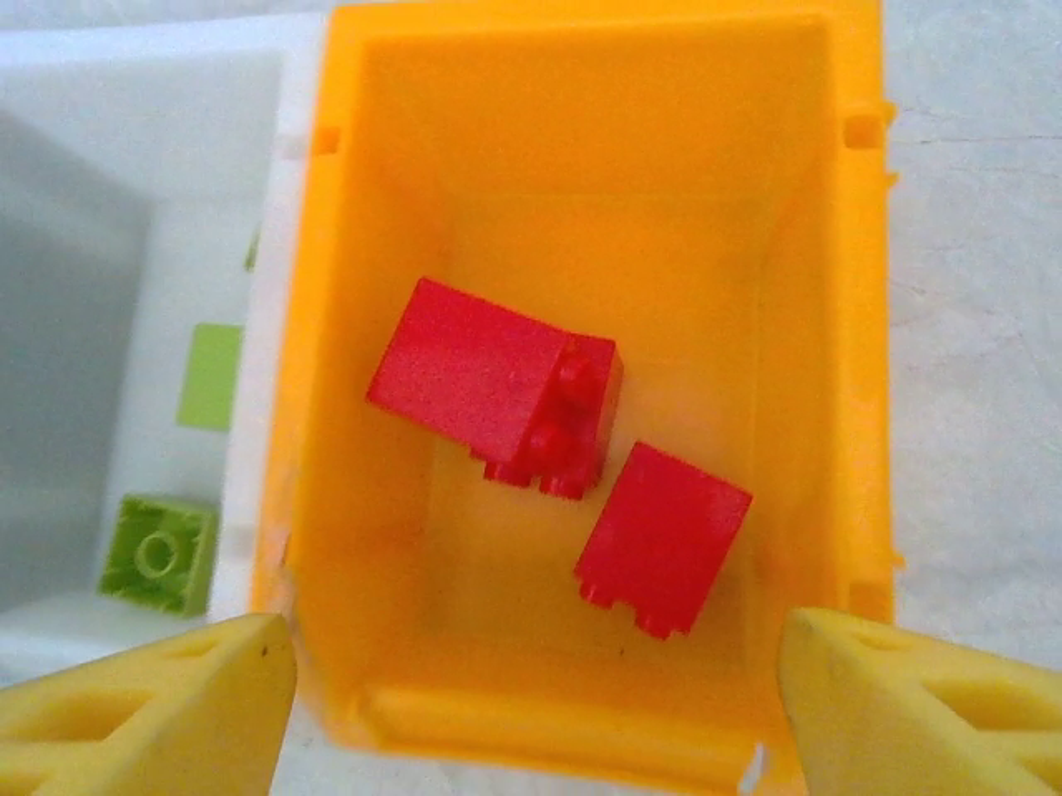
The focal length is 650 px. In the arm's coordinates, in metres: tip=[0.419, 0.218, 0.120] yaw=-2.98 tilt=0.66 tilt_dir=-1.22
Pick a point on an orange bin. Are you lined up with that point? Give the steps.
Orange bin: at (657, 181)
Where the gripper would land, going straight down: (577, 591)
Error right in the image ≈ 0.027 m
Error up in the image ≈ 0.116 m
Image right, in the arm's axes = (cos(yaw), sin(yaw)) = (cos(-2.98), sin(-2.98)) = (-0.987, -0.161)
Image up, in the arm's axes = (-sin(yaw), cos(yaw)) = (0.161, -0.987)
Move = error right · image right + error up · image up = 0.027 · (-0.987, -0.161) + 0.116 · (0.161, -0.987) = (-0.008, -0.119) m
New position = tip + move = (0.419, 0.218) + (-0.008, -0.119) = (0.411, 0.099) m
Length of the move = √((-0.008)² + (-0.119)²) = 0.119 m
Lined up (within 0.02 m)? 0.119 ≥ 0.02, so no
